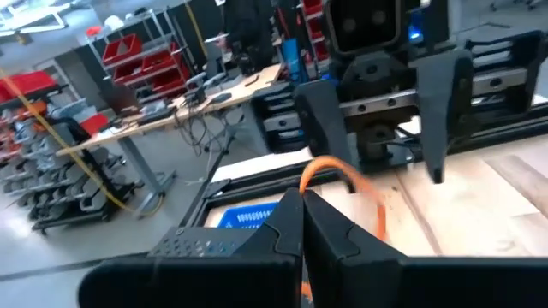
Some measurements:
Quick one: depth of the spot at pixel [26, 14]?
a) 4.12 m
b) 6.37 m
a
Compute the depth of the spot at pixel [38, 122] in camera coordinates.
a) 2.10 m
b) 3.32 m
a
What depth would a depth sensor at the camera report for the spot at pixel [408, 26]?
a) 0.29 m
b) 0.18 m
b
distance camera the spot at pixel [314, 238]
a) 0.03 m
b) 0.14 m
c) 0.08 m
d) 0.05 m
c
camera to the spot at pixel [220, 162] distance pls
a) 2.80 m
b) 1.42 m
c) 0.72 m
a
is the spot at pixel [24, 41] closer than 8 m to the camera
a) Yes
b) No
a
